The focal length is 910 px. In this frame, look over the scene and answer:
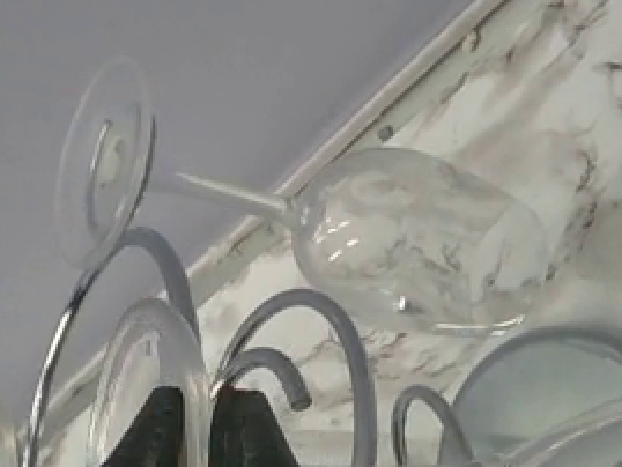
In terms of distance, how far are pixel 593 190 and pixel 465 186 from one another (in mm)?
68

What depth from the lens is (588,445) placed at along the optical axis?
15.05 inches

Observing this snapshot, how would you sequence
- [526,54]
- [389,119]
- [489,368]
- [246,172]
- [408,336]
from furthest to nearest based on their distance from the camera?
[246,172]
[389,119]
[408,336]
[526,54]
[489,368]

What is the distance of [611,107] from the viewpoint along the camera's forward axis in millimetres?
428

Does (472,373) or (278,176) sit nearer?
(472,373)

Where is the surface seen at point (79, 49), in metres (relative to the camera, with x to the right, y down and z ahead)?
(-0.124, -0.098, 0.487)

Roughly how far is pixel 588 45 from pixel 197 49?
0.670ft

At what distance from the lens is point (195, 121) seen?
56.3 cm

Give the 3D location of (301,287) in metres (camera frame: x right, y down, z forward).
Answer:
(-0.007, 0.035, 0.589)

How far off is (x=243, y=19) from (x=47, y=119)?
131 millimetres

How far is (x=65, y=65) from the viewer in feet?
1.624

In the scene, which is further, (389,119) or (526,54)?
(389,119)

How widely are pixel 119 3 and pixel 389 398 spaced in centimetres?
25.6

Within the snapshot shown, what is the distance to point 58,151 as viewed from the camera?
0.558 meters

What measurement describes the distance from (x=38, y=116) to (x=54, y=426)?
0.437m

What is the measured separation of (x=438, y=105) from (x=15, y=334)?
427 millimetres

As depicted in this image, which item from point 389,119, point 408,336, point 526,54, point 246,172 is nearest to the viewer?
point 526,54

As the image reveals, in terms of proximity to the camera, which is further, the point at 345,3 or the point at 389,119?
the point at 389,119

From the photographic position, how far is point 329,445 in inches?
21.15

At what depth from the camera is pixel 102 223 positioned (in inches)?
10.82

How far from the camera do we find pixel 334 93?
56.8 cm

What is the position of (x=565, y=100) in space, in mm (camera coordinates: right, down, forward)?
(121, -63, 450)

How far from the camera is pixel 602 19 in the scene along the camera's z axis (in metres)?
0.440
